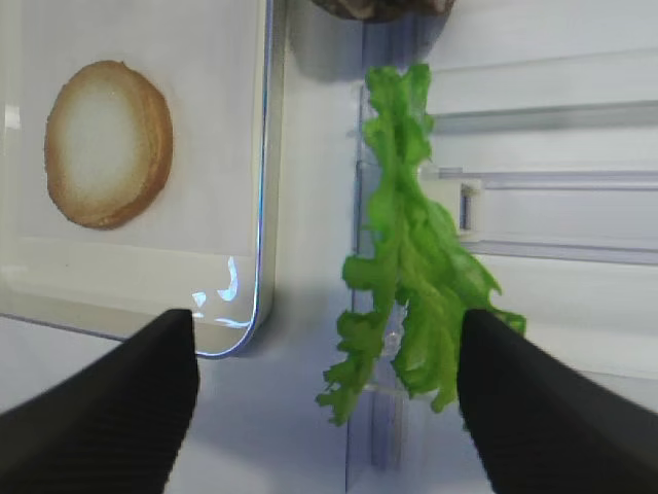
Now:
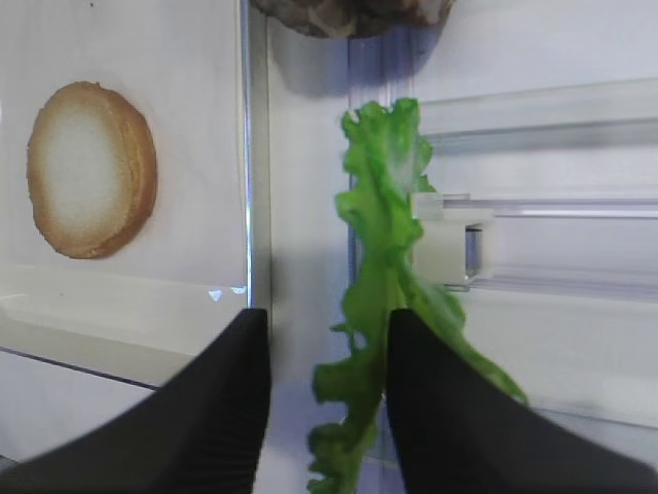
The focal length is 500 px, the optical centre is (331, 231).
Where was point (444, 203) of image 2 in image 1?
[440, 175]
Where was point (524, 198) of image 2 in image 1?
[510, 171]
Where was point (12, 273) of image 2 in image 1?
[17, 245]
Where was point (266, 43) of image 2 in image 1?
[284, 33]
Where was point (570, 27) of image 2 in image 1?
[553, 26]
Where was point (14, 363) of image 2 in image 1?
[11, 334]
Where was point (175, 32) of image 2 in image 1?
[199, 20]
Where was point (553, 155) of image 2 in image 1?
[536, 135]
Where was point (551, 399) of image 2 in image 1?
hidden
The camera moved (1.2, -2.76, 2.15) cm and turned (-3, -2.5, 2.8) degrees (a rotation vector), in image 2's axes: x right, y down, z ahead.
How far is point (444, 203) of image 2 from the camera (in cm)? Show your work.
In image 1: (440, 175)
Lens distortion: small
Corrected for the turn = (440, 175) rotated by (3, 2.5, -2.8) degrees = (460, 142)
Parallax in y = 142 - 203 = -61 px
Pixels from centre = 142 - 231 = -89 px
Depth = (focal length · move down - pixels from centre · move ahead) / parallax = (500 · (-2.76) - (-89) · 2.15) / (-61) = (-1380 - (-191.35)) / (-61) = -1188.65 / (-61) = 19.5 cm
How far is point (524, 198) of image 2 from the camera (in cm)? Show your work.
In image 1: (510, 171)
Lens distortion: small
Corrected for the turn = (510, 171) rotated by (3, 2.5, -2.8) degrees = (533, 134)
Parallax in y = 134 - 198 = -64 px
Pixels from centre = 134 - 231 = -97 px
Depth = (focal length · move down - pixels from centre · move ahead) / parallax = (500 · (-2.76) - (-97) · 2.15) / (-64) = (-1380 - (-208.55)) / (-64) = -1171.45 / (-64) = 18.3 cm
